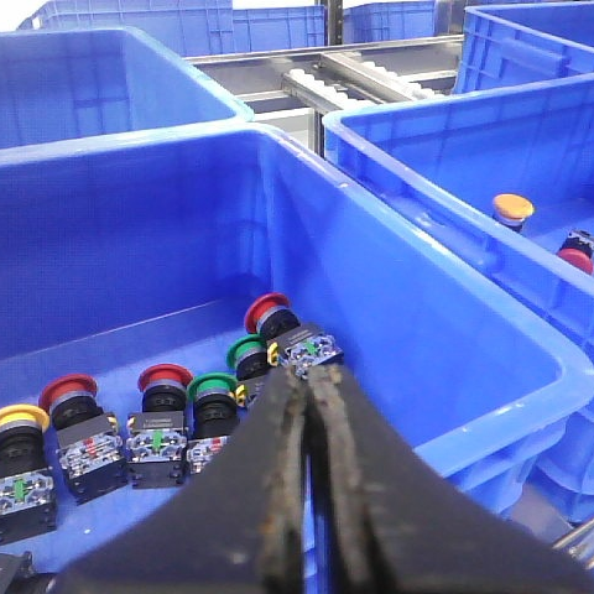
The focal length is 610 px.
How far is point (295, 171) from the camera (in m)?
0.442
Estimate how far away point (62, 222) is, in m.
0.427
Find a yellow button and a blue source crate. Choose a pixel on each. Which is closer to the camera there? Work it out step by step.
Yellow button: at (515, 207), depth: about 58.3 cm
Blue source crate: at (99, 256), depth: about 45.6 cm
Comparison: 45.6 < 58.3
Answer: blue source crate
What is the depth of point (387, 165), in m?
0.440
